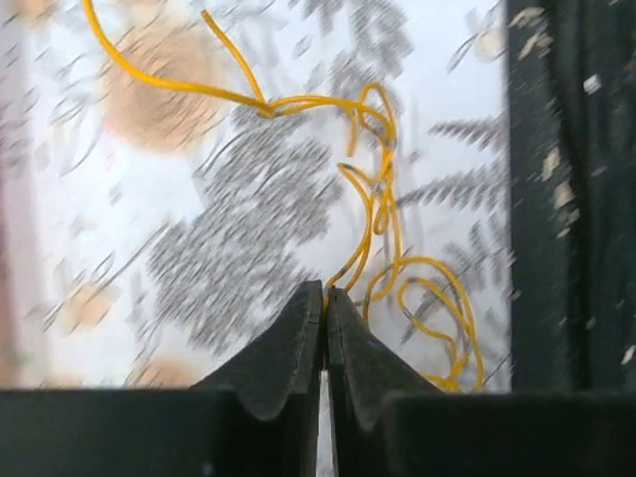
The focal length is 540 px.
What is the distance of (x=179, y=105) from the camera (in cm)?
17.4

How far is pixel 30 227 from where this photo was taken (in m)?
0.184

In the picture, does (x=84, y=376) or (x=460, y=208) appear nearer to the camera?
(x=460, y=208)

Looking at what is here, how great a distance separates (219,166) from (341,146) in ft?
0.131

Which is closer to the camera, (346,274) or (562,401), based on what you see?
(562,401)

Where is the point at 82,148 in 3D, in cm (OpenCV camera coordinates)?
(-7.8, -3.0, 17.9)

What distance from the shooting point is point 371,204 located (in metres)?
0.170

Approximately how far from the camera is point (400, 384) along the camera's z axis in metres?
0.080

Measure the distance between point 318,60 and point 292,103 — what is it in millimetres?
15

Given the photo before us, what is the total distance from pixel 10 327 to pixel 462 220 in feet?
0.522

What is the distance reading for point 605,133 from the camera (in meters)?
0.164

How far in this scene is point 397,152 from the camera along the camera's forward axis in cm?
16.8

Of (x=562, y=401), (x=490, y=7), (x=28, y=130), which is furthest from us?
(x=28, y=130)

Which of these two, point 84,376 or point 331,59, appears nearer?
point 331,59

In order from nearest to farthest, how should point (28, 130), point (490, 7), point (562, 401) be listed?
point (562, 401) < point (490, 7) < point (28, 130)

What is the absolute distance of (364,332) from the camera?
0.342 ft

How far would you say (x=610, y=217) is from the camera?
167 mm

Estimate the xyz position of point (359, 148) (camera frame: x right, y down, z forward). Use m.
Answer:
(0.013, -0.028, 0.169)

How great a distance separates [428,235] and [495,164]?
1.19 inches

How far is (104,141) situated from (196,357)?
7.8 cm

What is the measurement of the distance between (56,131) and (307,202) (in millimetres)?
88

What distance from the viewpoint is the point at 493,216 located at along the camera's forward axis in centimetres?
16.6

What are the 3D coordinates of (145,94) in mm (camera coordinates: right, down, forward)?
(-56, -47, 175)
